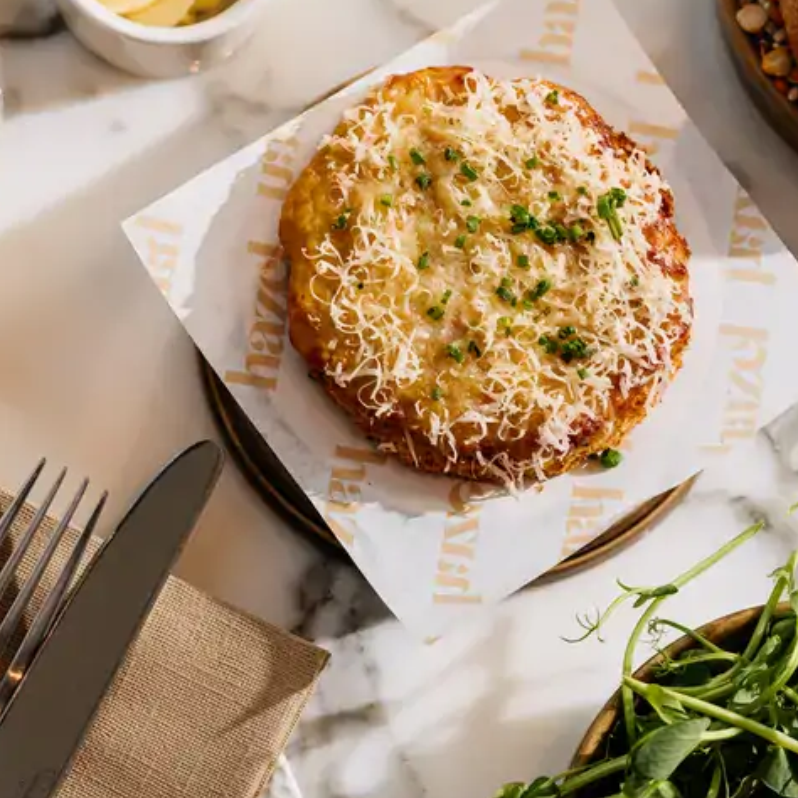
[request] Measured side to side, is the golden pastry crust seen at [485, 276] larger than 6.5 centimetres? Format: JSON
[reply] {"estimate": true}
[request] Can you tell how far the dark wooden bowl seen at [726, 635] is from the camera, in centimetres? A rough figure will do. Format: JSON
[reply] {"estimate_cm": 63}
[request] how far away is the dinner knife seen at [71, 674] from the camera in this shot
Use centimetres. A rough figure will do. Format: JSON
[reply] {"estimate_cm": 61}
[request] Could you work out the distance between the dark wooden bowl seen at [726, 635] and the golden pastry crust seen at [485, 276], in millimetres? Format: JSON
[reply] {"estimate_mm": 112}
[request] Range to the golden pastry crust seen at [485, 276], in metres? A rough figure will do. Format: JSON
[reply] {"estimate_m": 0.63}
